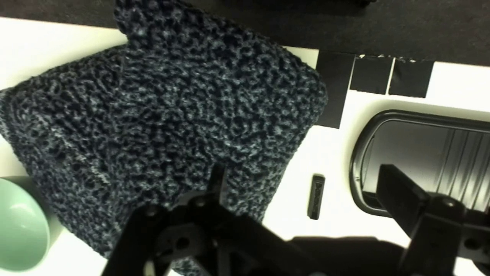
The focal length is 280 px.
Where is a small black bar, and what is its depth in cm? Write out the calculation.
Pixel: (316, 196)
Edge pixels: (312, 219), (319, 174)
Size in the image = √((319 - 312)² + (219 - 174)²) = 46 px
Physical size ≈ 7.0 cm
Distance = focal length × physical size / size in the image = 280 × 7.0 / 46 = 42.6 cm
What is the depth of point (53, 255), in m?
0.512
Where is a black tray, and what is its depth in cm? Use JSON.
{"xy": [413, 145], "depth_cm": 37.7}
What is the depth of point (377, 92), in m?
0.382
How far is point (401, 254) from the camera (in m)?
0.085
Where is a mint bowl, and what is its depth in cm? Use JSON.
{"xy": [21, 226], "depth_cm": 47.4}
